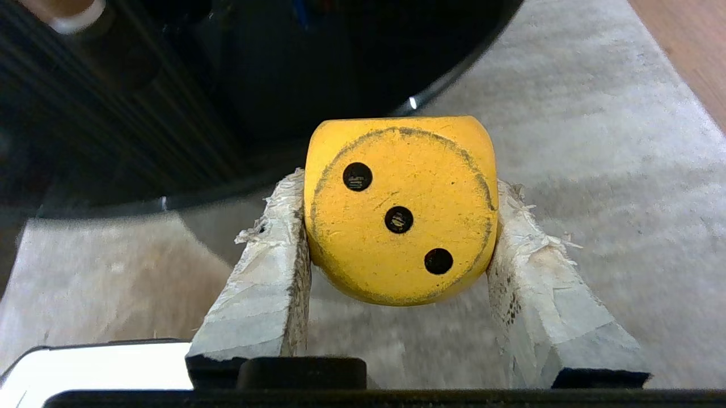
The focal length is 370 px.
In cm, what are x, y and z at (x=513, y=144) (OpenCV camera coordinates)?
(31.6, -13.0, 76.9)

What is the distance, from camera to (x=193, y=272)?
0.72m

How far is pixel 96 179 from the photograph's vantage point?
31.8cm

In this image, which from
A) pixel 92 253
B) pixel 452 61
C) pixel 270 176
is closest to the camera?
pixel 270 176

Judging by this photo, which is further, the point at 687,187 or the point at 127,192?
the point at 687,187

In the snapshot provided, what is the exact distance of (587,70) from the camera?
834 mm

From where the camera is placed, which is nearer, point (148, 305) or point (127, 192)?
point (127, 192)

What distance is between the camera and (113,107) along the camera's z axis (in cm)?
35.9

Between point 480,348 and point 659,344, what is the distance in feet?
0.95

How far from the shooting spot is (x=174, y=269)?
724 millimetres

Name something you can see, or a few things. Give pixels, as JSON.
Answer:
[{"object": "yellow die", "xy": [400, 210]}]

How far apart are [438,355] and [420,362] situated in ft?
0.11

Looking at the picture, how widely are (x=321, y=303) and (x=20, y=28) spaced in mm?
560

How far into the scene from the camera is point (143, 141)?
0.34 m

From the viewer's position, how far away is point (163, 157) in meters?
0.32

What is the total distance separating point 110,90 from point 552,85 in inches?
33.12

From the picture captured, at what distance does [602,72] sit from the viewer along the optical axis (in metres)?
0.83

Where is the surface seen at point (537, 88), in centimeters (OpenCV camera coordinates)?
(39.6, -26.6, 82.4)
